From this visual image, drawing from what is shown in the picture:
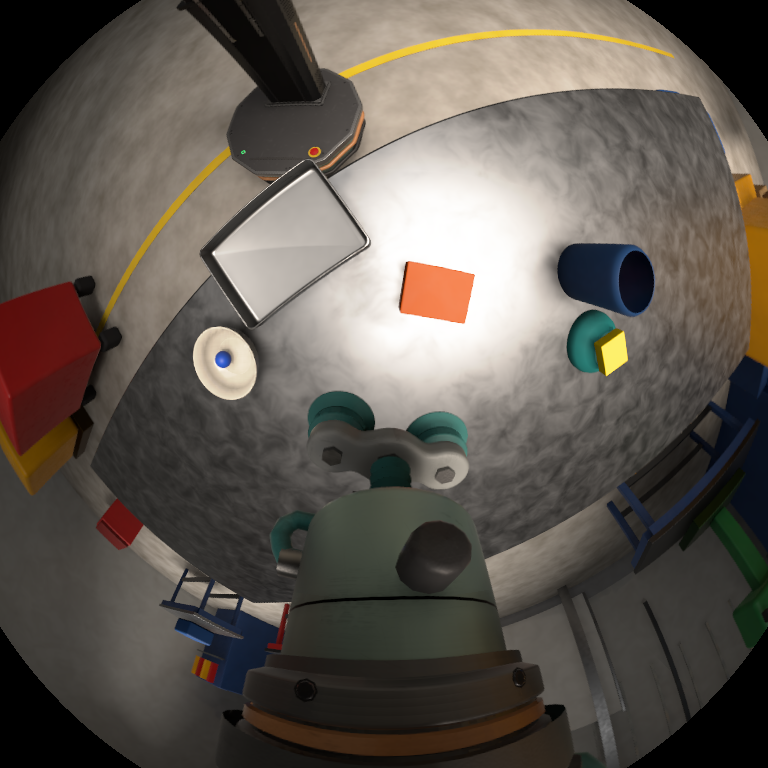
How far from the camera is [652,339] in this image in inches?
15.55

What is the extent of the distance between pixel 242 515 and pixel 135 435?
37.3cm

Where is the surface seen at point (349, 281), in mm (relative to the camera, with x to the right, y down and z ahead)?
(-50, -149, 377)

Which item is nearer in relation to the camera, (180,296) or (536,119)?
(536,119)

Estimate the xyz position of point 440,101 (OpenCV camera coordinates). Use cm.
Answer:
(26.7, -133.7, 77.8)

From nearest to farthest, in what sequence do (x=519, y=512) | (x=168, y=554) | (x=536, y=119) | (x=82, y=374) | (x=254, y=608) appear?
(x=536, y=119) < (x=519, y=512) < (x=82, y=374) < (x=168, y=554) < (x=254, y=608)

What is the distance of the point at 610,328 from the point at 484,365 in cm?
24.5

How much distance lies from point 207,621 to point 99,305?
3.21 m

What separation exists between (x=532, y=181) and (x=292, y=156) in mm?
888

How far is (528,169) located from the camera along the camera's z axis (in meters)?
0.29

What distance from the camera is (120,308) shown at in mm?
1174

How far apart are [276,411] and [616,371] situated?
2.259 ft

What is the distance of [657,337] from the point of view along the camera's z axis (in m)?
0.39

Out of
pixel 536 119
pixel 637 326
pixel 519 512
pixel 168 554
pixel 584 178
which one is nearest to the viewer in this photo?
pixel 536 119

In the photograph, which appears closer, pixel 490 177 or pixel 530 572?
pixel 490 177

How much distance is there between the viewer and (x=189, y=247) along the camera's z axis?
3.503 ft

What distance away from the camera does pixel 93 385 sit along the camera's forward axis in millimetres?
1416

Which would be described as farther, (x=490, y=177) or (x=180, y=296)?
(x=180, y=296)

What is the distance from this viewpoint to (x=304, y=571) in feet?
0.17

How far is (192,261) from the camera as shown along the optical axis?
1.10m

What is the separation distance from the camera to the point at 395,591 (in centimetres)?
3.9

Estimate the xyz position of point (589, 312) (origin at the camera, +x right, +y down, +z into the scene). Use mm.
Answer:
(359, -125, 373)

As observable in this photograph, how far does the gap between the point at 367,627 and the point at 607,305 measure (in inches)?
16.51
